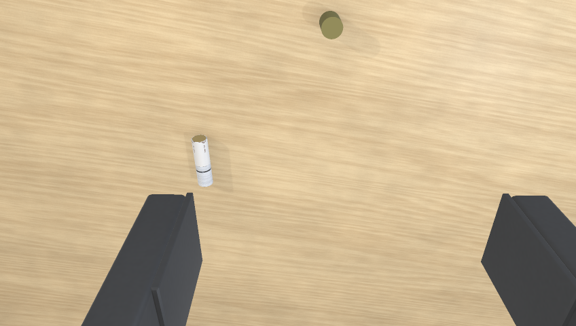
the surface at (166, 39) camera distance:
33.6cm
camera-nearest of the surface at (230, 198) and the cap at (331, 24):
the cap at (331, 24)
the surface at (297, 54) depth (from camera):
34.4cm
estimated depth of the surface at (100, 103):
36.5cm
camera depth of the battery at (202, 160):
38.2cm
farthest of the surface at (511, 232) and the surface at (47, 202):
the surface at (47, 202)
